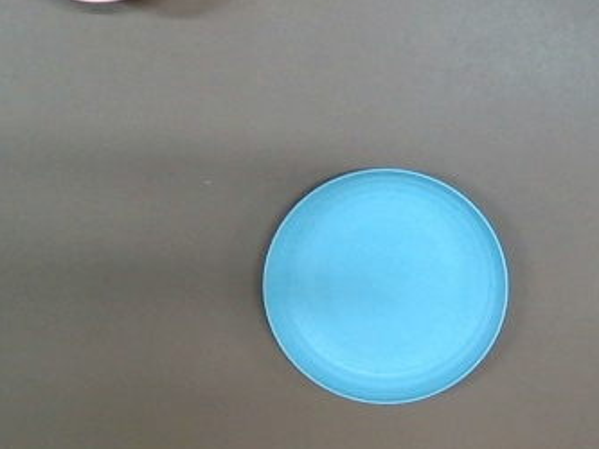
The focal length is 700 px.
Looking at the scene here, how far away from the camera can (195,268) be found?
2.001 ft

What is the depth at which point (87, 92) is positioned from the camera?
1.953 feet

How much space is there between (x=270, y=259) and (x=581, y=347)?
277 mm

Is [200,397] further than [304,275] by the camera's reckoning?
Yes

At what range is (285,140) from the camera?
58.0 cm

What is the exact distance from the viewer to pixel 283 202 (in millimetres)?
589

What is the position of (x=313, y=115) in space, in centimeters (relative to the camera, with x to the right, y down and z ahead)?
(1.3, -8.8, 57.3)

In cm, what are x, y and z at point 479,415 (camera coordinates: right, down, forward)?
(15.9, 17.0, 59.8)

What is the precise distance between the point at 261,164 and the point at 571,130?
0.26 m

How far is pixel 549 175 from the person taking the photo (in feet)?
1.81

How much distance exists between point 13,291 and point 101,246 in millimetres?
89

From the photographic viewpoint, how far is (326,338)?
1.960 feet

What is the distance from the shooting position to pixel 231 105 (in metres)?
0.58

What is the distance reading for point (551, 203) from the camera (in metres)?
0.56

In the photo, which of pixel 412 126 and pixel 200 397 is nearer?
pixel 412 126

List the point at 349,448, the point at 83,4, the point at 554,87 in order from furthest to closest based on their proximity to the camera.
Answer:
the point at 349,448
the point at 83,4
the point at 554,87

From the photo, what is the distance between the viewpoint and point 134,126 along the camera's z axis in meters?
0.59

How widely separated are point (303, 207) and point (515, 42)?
0.710 ft

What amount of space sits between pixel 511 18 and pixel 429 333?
0.27m

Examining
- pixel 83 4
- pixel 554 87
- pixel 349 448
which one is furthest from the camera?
pixel 349 448

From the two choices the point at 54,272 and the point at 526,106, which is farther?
the point at 54,272

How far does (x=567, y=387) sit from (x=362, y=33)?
1.146 feet

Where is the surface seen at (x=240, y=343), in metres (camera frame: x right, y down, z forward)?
(-0.050, 0.104, 0.617)
